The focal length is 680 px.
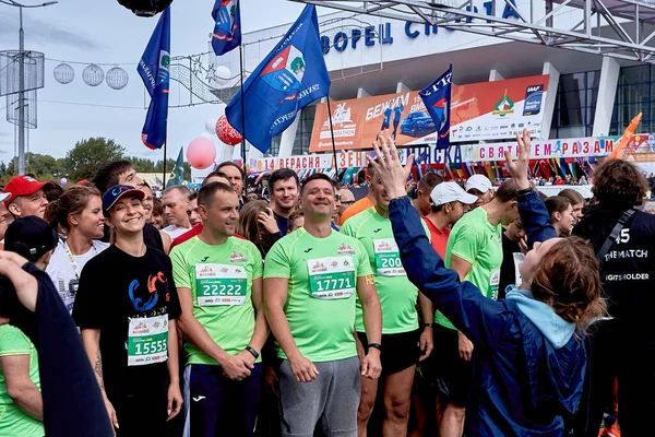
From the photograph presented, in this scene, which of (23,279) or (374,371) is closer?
(23,279)

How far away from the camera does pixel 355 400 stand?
417 cm

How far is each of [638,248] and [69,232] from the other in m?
3.40

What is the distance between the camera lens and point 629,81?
3238 centimetres

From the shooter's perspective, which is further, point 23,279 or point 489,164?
point 489,164

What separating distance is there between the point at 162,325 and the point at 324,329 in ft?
3.19

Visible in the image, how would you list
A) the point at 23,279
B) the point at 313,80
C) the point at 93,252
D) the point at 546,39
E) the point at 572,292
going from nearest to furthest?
1. the point at 23,279
2. the point at 572,292
3. the point at 93,252
4. the point at 313,80
5. the point at 546,39

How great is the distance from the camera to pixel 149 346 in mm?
3592

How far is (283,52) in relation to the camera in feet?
24.7

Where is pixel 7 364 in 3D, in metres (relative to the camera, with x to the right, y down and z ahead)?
(-1.21, 0.55, 2.58)

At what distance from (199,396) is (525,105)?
105 ft

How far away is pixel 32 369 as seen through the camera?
8.87 feet

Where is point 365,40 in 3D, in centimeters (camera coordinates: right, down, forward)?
(215, -1011, 3891)

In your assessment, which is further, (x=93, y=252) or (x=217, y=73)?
(x=217, y=73)

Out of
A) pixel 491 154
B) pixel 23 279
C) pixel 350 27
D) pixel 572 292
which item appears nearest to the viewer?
pixel 23 279

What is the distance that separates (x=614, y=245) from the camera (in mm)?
4125

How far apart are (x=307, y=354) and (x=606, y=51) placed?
44.5 feet

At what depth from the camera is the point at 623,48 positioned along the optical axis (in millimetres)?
14961

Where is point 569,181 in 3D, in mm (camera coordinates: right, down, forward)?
(9345, -1413, 26375)

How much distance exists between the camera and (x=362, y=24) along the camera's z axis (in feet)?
127

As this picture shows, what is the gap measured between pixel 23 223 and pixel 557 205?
4.82m

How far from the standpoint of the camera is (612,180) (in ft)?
13.5

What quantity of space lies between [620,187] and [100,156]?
49338 millimetres
